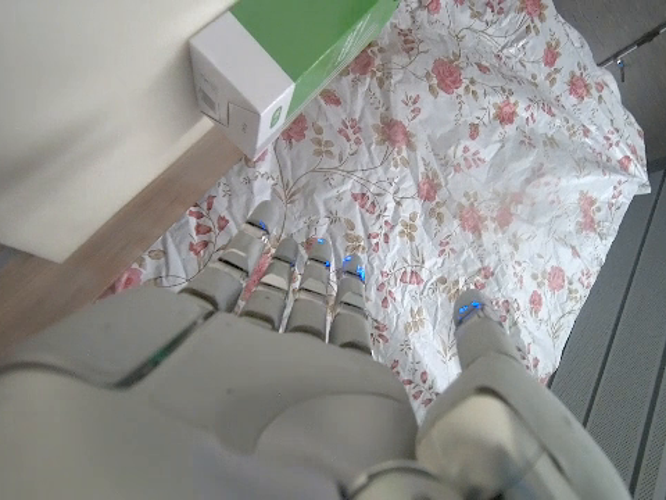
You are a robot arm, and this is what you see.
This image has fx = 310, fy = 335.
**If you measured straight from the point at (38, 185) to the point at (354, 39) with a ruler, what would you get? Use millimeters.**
242 millimeters.

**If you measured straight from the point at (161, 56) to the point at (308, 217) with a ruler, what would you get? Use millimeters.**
394 millimeters.

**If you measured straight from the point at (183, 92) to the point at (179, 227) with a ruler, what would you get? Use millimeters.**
318 millimeters.

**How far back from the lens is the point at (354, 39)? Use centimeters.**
27.2 centimeters.

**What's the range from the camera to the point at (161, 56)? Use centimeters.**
19.3 centimeters.

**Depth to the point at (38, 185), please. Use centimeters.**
18.5 centimeters.

